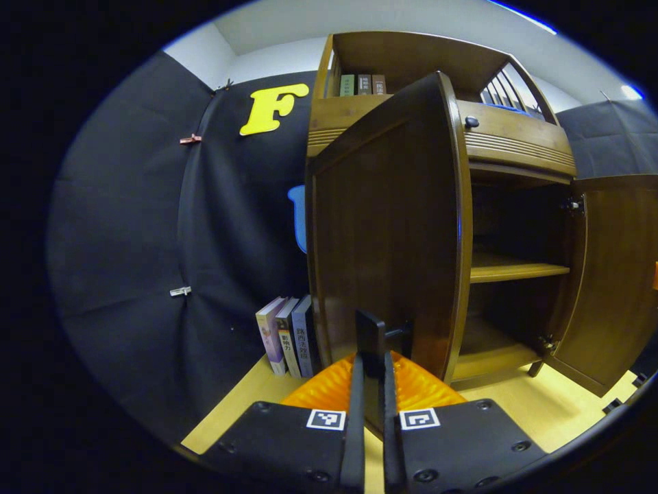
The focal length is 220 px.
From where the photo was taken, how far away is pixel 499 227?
60.4 centimetres

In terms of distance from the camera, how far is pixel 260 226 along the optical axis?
823 millimetres

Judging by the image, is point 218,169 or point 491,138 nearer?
point 491,138

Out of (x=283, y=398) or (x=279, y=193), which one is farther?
(x=279, y=193)

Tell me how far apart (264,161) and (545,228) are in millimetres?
970

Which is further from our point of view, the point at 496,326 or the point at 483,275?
the point at 496,326

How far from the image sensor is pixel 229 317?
864mm

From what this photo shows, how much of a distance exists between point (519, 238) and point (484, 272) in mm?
335

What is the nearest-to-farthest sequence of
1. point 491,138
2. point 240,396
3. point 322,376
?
point 322,376
point 491,138
point 240,396

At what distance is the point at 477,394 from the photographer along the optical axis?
32.2 cm

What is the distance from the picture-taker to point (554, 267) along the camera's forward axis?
0.283m

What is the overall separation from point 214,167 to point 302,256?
1.891 ft

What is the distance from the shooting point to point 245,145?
782 mm

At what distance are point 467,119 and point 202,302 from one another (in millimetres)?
1098

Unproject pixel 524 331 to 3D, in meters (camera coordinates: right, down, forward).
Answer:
(0.553, 0.286, 0.401)

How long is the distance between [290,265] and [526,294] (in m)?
0.820

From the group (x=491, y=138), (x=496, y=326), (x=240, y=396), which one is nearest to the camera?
(x=491, y=138)

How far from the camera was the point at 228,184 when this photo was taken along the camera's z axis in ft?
2.618

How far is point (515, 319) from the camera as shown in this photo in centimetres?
46.4

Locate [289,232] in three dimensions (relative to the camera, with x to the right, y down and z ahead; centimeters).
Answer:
(-15.0, -6.0, 82.0)

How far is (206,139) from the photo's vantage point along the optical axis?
29.76 inches

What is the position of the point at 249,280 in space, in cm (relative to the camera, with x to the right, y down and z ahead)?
(-33.3, 15.4, 85.4)

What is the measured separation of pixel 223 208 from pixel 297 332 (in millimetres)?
611
